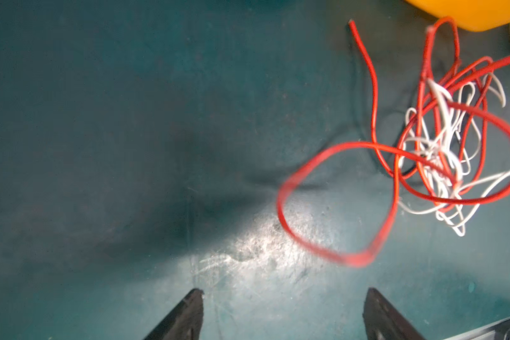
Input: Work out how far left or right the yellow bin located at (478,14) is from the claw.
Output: 14.2cm right
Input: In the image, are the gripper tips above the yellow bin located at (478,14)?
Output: no
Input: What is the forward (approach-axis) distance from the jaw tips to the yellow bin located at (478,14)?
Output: 12.6cm
